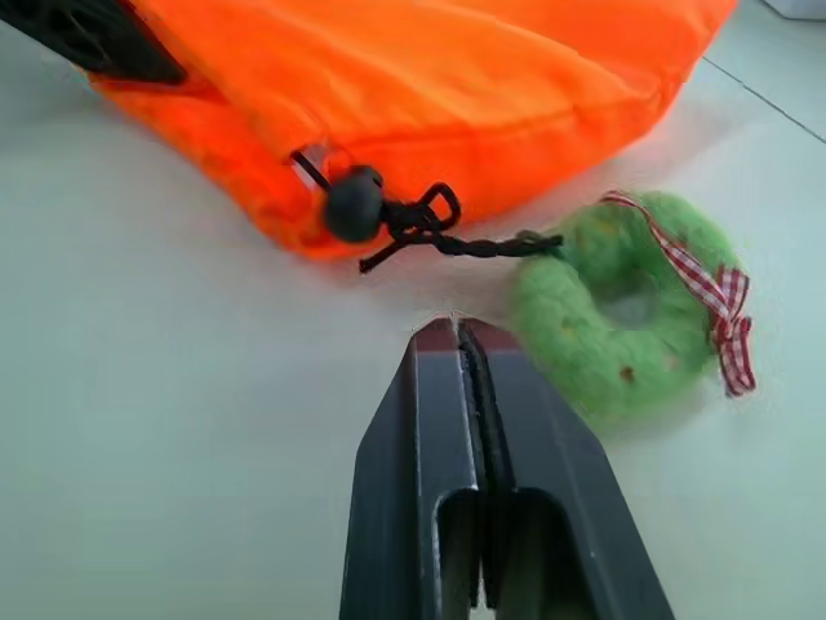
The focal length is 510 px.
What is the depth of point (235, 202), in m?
0.162
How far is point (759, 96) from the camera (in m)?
0.244
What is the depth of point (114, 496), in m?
0.103
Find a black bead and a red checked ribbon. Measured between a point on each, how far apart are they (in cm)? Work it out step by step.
Black bead: pixel (354, 196), depth ≈ 12.4 cm
Red checked ribbon: pixel (720, 296), depth ≈ 12.6 cm
Gap across the image ≈ 9.4 cm
Depth gap = 12.6 - 12.4 = 0.2 cm
Distance = sqrt(gap across the image^2 + depth gap^2) = sqrt(9.4^2 + 0.2^2) = 9.4 cm
